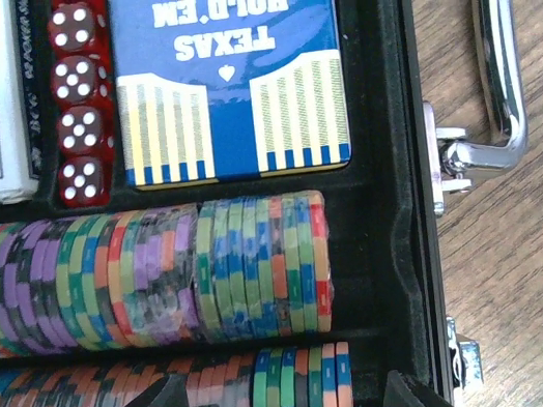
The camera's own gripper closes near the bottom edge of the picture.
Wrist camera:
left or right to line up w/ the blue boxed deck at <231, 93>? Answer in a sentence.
The lateral correction needed for the blue boxed deck at <231, 93> is to the left.
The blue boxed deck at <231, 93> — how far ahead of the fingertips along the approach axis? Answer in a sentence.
Ignoring sideways offset, the blue boxed deck at <231, 93> is ahead of the fingertips along the tool axis by 5.3 centimeters.
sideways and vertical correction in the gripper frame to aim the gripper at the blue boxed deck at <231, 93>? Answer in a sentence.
The alignment correction needed for the blue boxed deck at <231, 93> in the tool frame is 1.6 centimeters left and 6.4 centimeters up.
